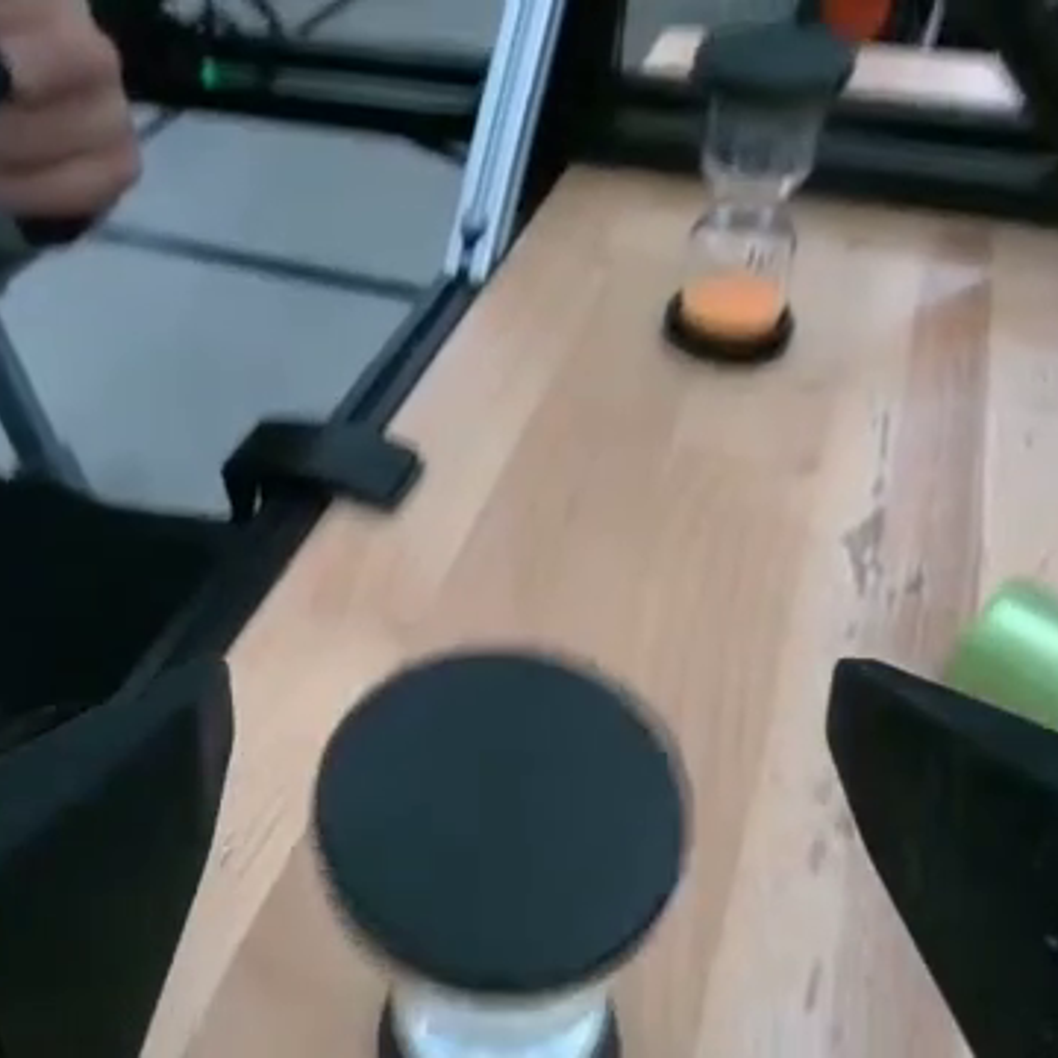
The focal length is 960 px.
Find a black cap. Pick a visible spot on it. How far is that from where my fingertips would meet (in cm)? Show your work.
Where the fingertips would meet: pixel (527, 694), depth: about 10.9 cm
Black cap: pixel (780, 63), depth: about 28.6 cm
Forward = object depth - fingertip depth = 28.6 - 10.9 = 17.7 cm
Right of the fingertips: about 9.3 cm
Down from the fingertips: about -16.0 cm
Straight-line distance = sqrt(forward^2 + right^2 + down^2) = sqrt(17.7^2 + 9.3^2 + (-16.0)^2) = 25.6 cm
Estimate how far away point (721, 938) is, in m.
0.201
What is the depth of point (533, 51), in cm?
38.5
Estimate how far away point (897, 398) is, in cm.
32.5
